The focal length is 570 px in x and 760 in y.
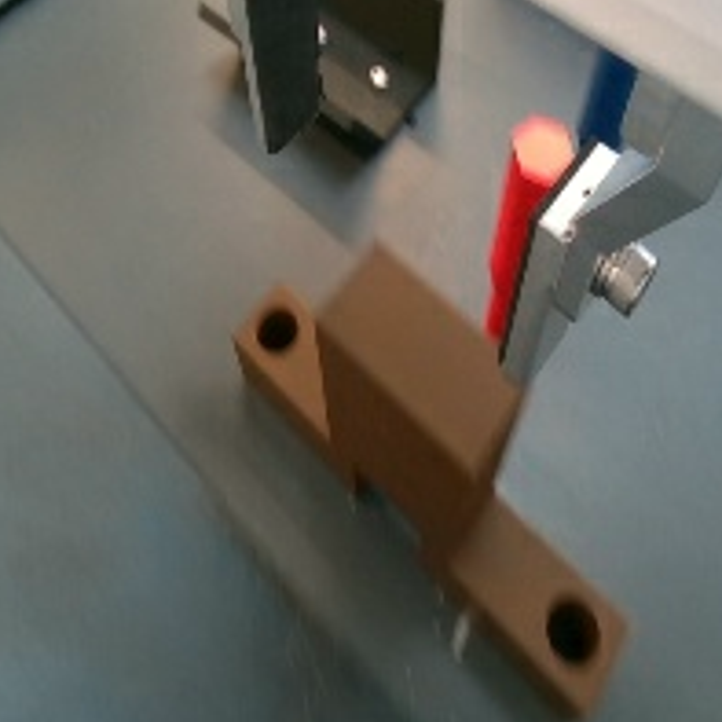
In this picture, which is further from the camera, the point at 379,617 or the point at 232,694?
the point at 379,617

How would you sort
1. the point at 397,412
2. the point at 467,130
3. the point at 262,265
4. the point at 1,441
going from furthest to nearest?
the point at 467,130 > the point at 262,265 > the point at 1,441 > the point at 397,412

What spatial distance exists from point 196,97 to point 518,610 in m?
0.294

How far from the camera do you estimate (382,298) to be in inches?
6.93

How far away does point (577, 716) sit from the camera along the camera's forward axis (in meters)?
0.202

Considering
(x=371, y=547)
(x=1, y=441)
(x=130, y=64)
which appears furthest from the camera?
(x=130, y=64)

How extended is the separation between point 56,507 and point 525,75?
31.8 cm

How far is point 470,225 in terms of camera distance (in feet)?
1.033

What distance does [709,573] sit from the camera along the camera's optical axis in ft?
0.790

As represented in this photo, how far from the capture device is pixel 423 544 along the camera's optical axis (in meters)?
0.226

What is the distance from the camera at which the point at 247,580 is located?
22.3cm

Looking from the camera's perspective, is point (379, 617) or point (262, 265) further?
point (262, 265)

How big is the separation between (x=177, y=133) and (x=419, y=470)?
247 mm

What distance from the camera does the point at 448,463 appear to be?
16.3cm

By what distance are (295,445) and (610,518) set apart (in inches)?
5.63

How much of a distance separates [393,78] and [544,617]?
25.1 centimetres

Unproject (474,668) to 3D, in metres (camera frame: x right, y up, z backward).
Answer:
(0.045, -0.092, -0.229)

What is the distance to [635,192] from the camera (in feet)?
0.300

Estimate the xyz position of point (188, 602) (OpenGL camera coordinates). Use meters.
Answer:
(-0.061, -0.064, -0.203)

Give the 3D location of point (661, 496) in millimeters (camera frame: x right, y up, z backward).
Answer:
(134, -45, -254)

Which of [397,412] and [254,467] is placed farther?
[254,467]

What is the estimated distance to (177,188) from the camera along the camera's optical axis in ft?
1.081

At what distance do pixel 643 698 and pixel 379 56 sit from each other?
0.972ft
